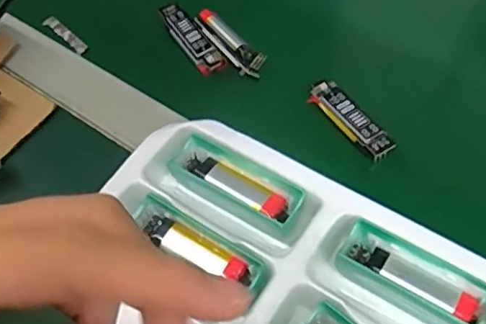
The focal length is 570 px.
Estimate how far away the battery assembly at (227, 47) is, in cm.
41.6
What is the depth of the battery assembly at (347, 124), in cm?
36.7
